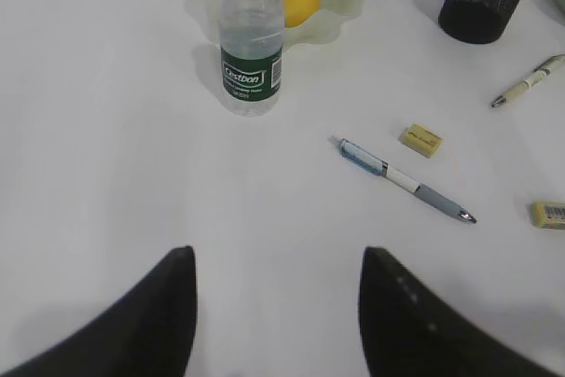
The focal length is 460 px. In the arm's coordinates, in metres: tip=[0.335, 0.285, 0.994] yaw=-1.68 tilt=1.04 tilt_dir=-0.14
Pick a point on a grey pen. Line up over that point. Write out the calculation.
Grey pen: at (351, 150)
Going straight down, the gripper lands: below the picture
Offset right in the picture ≈ 0.089 m
Offset up in the picture ≈ 0.229 m
Picture right, in the arm's axes = (cos(yaw), sin(yaw)) = (cos(-1.68), sin(-1.68)) = (-0.109, -0.994)
Picture up, in the arm's axes = (-sin(yaw), cos(yaw)) = (0.994, -0.109)
Move = offset right * picture right + offset up * picture up = 0.089 * (-0.109, -0.994) + 0.229 * (0.994, -0.109) = (0.218, -0.113) m
Target = tip + move = (0.335, 0.285) + (0.218, -0.113) = (0.553, 0.172) m
Distance to move = sqrt(0.218^2 + (-0.113)^2) = 0.246 m
Lined up already (within 0.02 m)? 0.246 >= 0.02, so no
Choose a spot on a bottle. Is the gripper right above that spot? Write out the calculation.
Bottle: at (251, 15)
Going straight down, the gripper lands: below the picture
Offset right in the picture ≈ -0.011 m
Offset up in the picture ≈ 0.282 m
Picture right, in the arm's axes = (cos(yaw), sin(yaw)) = (cos(-1.68), sin(-1.68)) = (-0.109, -0.994)
Picture up, in the arm's axes = (-sin(yaw), cos(yaw)) = (0.994, -0.109)
Move = offset right * picture right + offset up * picture up = -0.011 * (-0.109, -0.994) + 0.282 * (0.994, -0.109) = (0.282, -0.020) m
Target = tip + move = (0.335, 0.285) + (0.282, -0.020) = (0.617, 0.265) m
Distance to move = sqrt(0.282^2 + (-0.020)^2) = 0.283 m
Lined up (within 0.02 m)? 0.283 >= 0.02, so no
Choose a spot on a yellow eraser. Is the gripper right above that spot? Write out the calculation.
Yellow eraser: at (425, 142)
Going straight down, the gripper lands: below the picture
Offset right in the picture ≈ 0.161 m
Offset up in the picture ≈ 0.238 m
Picture right, in the arm's axes = (cos(yaw), sin(yaw)) = (cos(-1.68), sin(-1.68)) = (-0.109, -0.994)
Picture up, in the arm's axes = (-sin(yaw), cos(yaw)) = (0.994, -0.109)
Move = offset right * picture right + offset up * picture up = 0.161 * (-0.109, -0.994) + 0.238 * (0.994, -0.109) = (0.219, -0.186) m
Target = tip + move = (0.335, 0.285) + (0.219, -0.186) = (0.554, 0.099) m
Distance to move = sqrt(0.219^2 + (-0.186)^2) = 0.287 m
Lined up (within 0.02 m)? 0.287 >= 0.02, so no
